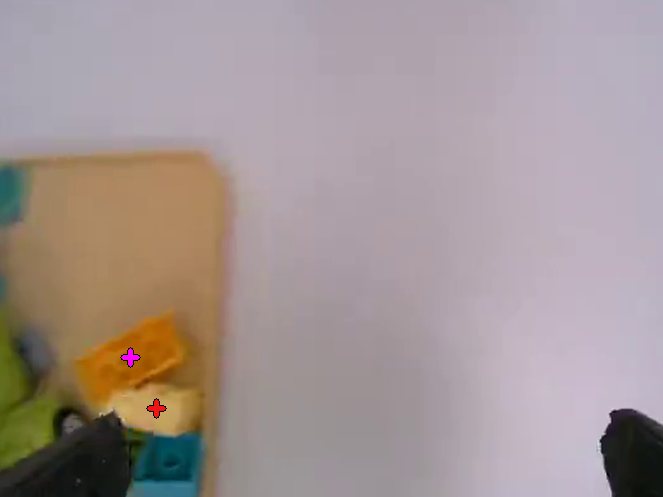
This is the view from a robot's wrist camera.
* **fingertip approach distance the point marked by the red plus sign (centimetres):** 14
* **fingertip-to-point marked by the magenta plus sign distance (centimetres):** 25
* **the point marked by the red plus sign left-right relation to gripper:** left
